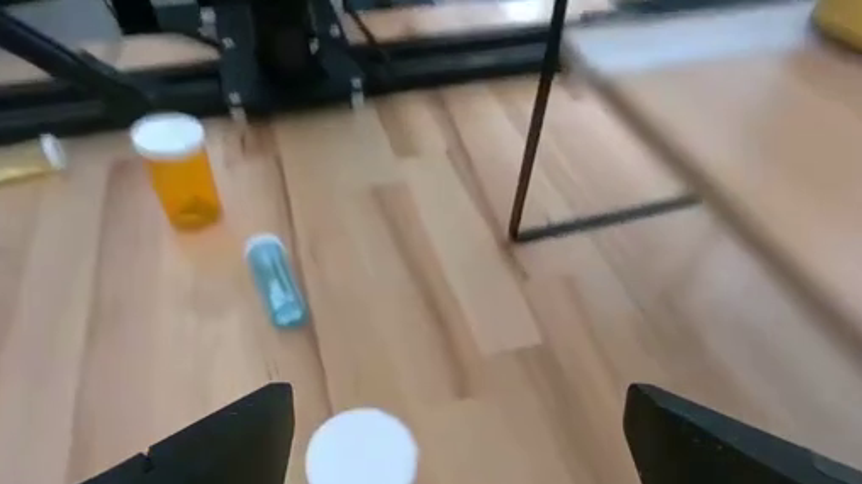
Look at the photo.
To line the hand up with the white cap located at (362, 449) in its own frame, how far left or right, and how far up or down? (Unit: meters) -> You'd move 0.032 m to the left and 0.075 m down.
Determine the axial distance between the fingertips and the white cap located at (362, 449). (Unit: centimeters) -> 9.1 cm in the pointing direction.
